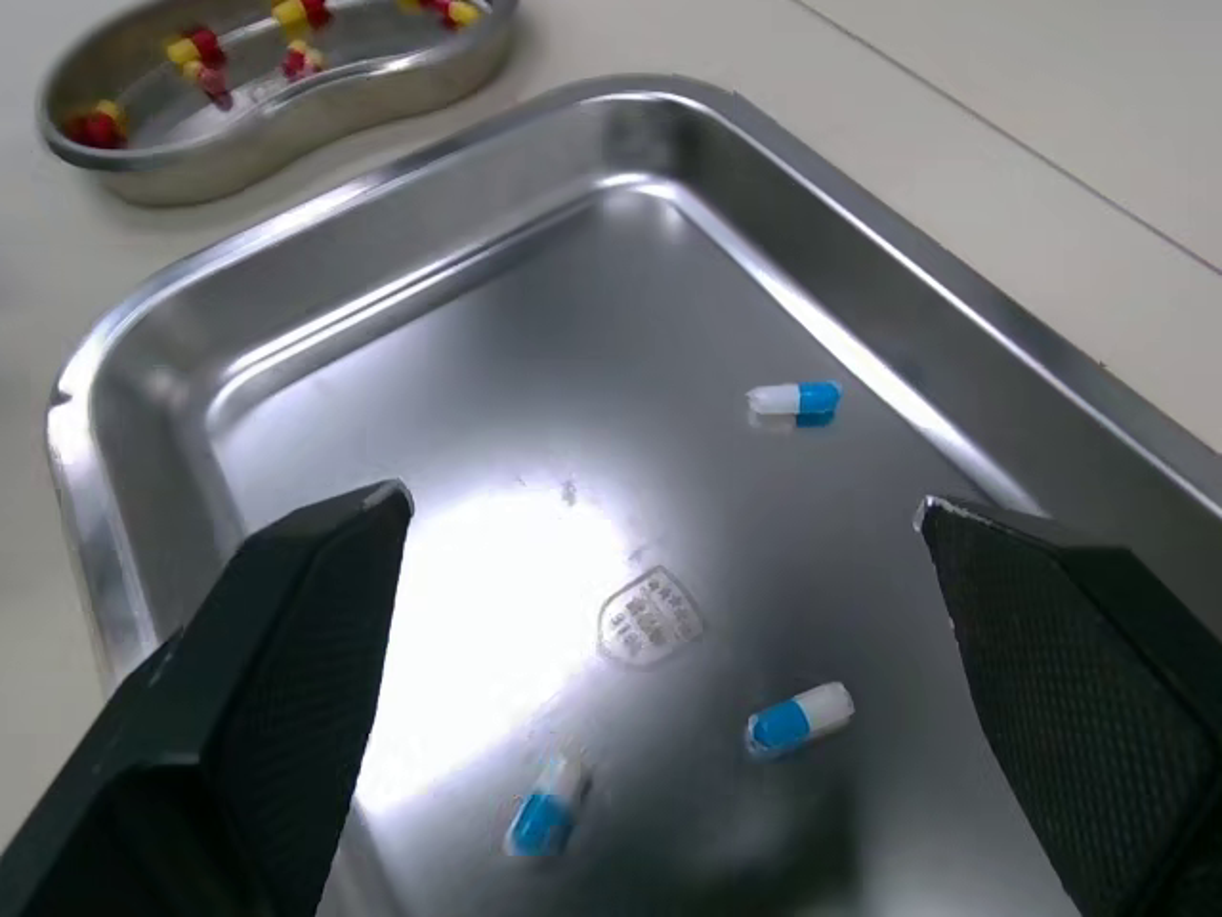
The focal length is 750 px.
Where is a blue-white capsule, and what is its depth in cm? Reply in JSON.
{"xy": [821, 711], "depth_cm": 15.9}
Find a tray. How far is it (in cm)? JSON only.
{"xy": [184, 100], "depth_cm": 30.8}
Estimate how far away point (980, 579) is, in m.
0.09
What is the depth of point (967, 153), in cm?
24.7
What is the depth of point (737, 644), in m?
0.17
